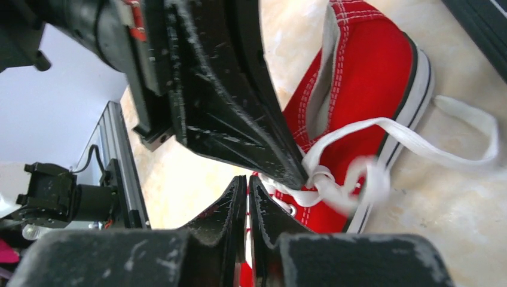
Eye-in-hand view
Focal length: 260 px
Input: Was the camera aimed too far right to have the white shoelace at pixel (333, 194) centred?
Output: no
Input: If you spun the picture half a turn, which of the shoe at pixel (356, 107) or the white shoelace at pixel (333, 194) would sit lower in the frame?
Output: the shoe
